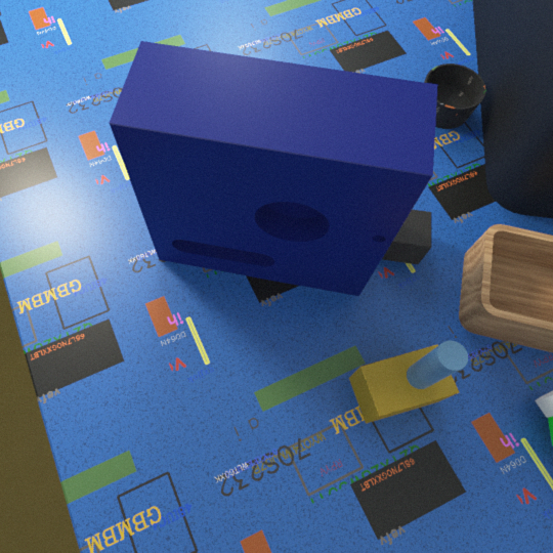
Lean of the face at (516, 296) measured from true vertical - 90 deg
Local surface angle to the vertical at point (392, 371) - 90 deg
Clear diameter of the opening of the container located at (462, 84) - 2 inches
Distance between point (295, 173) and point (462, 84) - 13 inches
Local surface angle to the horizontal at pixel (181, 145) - 90 deg
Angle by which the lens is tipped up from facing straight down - 24 deg
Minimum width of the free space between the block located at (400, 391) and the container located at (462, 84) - 9 inches
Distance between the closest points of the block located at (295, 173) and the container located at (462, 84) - 6 inches
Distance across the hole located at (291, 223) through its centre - 2 inches
